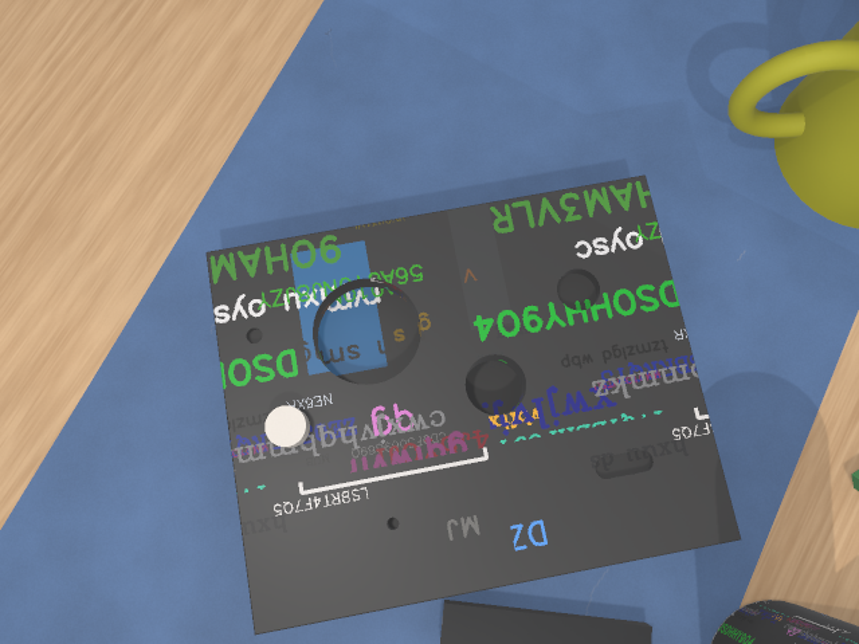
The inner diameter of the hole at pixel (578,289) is 1.7 cm.
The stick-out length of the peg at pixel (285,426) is 0.9 cm.
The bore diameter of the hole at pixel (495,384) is 2.3 cm.
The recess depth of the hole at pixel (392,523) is 0.8 cm.
